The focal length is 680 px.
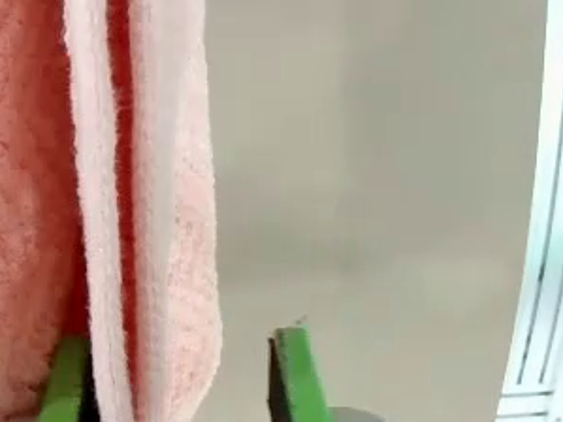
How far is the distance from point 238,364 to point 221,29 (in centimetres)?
27.5

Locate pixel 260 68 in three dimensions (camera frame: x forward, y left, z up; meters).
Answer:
(0.495, 0.014, 0.104)

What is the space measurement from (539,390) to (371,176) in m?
0.436

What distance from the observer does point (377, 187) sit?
1.737 ft

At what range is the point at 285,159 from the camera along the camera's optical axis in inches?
20.37

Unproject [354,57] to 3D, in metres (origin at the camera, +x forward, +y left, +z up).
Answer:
(0.497, -0.056, 0.113)

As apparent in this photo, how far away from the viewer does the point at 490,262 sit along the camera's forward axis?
0.557m

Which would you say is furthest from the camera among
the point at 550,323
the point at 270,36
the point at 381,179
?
the point at 550,323

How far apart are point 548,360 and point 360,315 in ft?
1.137

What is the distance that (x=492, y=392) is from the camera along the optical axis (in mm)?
597

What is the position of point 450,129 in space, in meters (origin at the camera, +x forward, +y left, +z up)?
(0.519, -0.133, 0.062)

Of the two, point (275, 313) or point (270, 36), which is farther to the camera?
point (275, 313)

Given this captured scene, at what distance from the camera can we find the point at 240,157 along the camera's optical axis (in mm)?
514

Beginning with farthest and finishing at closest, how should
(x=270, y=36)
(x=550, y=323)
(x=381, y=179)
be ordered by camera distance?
(x=550, y=323) > (x=381, y=179) > (x=270, y=36)

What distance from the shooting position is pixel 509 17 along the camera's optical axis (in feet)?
1.626

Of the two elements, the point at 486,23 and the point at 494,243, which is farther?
the point at 494,243

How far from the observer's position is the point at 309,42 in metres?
0.492

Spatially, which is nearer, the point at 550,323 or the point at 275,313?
the point at 275,313

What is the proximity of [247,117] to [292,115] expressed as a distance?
0.111 feet

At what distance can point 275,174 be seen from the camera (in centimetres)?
52.0

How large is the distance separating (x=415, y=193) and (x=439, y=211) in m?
0.027

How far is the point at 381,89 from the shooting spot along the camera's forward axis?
1.661 feet

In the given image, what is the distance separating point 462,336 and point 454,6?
0.275 metres
